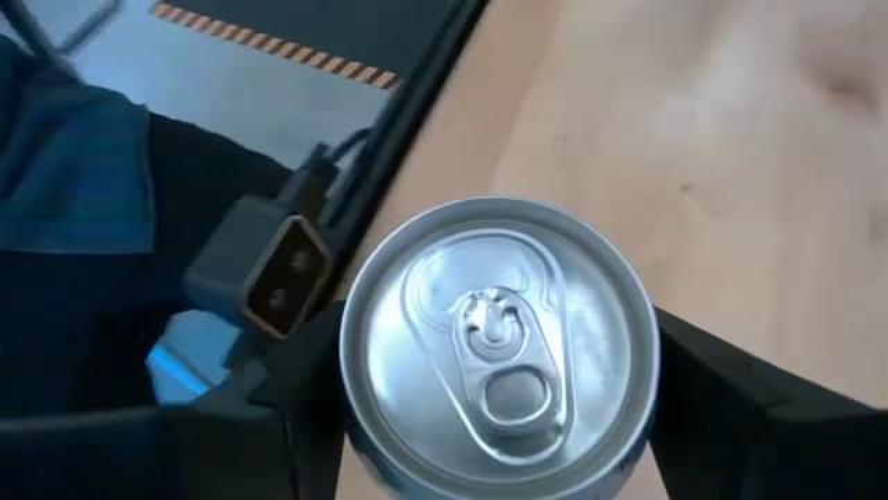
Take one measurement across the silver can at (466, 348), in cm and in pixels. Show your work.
True span ≈ 5.6 cm
Endpoints: (340, 348), (658, 348)
Span in pixels = 658 - 340 = 318 px
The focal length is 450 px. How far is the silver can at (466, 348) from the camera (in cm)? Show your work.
Depth = focal length * true span / span in pixels = 450 * 5.6 / 318 = 7.9 cm
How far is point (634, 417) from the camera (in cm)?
7.4
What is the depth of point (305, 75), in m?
1.47
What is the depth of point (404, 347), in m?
0.08
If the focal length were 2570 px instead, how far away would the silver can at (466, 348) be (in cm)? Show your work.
Depth = focal length * true span / span in pixels = 2570 * 5.6 / 318 = 45.3 cm
